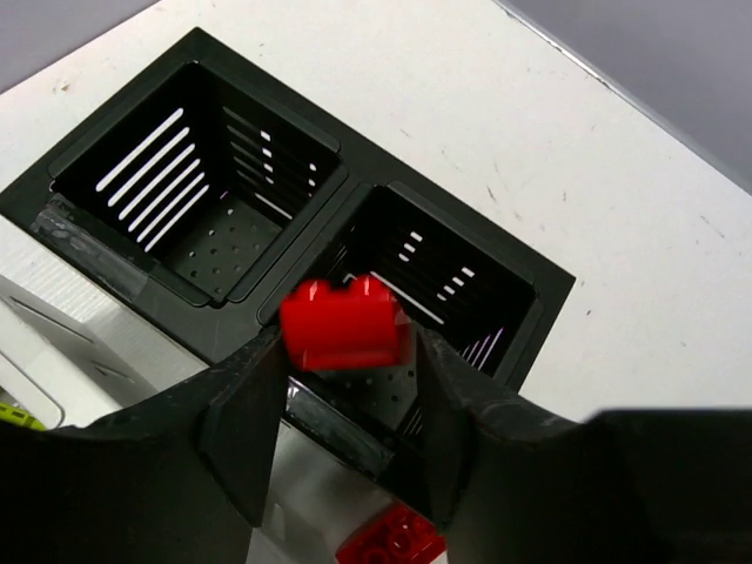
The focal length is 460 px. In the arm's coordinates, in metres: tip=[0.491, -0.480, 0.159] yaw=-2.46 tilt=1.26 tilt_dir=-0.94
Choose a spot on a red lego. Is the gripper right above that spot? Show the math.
Red lego: at (356, 326)
Going straight down, the gripper lands at: (350, 338)
Gap right in the image ≈ -0.001 m
Gap up in the image ≈ -0.002 m
Image right, in the arm's axes = (cos(yaw), sin(yaw)) = (cos(-2.46), sin(-2.46)) = (-0.777, -0.630)
Image up, in the arm's axes = (-sin(yaw), cos(yaw)) = (0.630, -0.777)
Move = gap right · image right + gap up · image up = -0.001 · (-0.777, -0.630) + (-0.002) · (0.630, -0.777) = (0.000, 0.002) m
Target = tip + move = (0.491, -0.480) + (0.000, 0.002) = (0.491, -0.478) m
Distance to move = √(0.000² + 0.002²) = 0.002 m
Lined up (within 0.02 m)? 0.002 < 0.02, so yes
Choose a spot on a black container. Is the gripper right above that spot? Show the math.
Black container: at (207, 193)
Going straight down, the gripper lands at: (350, 338)
Gap right in the image ≈ -0.074 m
Gap up in the image ≈ 0.106 m
Image right, in the arm's axes = (cos(yaw), sin(yaw)) = (cos(-2.46), sin(-2.46)) = (-0.777, -0.630)
Image up, in the arm's axes = (-sin(yaw), cos(yaw)) = (0.630, -0.777)
Move = gap right · image right + gap up · image up = -0.074 · (-0.777, -0.630) + 0.106 · (0.630, -0.777) = (0.124, -0.036) m
Target = tip + move = (0.491, -0.480) + (0.124, -0.036) = (0.615, -0.516) m
Distance to move = √(0.124² + (-0.036)²) = 0.129 m
Lined up (within 0.02 m)? 0.129 ≥ 0.02, so no
